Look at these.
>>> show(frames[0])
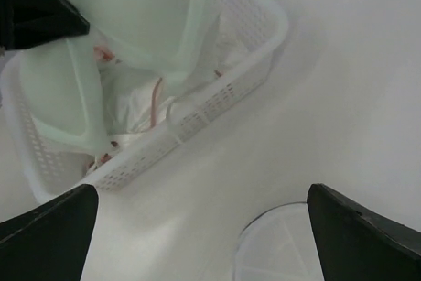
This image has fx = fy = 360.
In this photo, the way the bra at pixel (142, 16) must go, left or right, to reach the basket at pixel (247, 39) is right.
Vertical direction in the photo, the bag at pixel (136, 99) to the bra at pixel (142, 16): up.
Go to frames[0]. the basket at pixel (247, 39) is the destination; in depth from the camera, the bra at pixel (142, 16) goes farther
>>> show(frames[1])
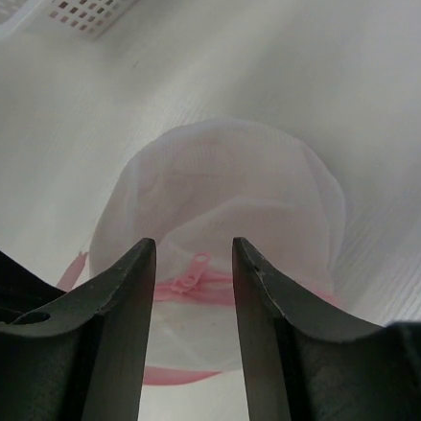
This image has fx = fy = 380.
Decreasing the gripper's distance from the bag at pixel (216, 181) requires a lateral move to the right.
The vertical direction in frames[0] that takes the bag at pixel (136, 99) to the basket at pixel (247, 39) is up.
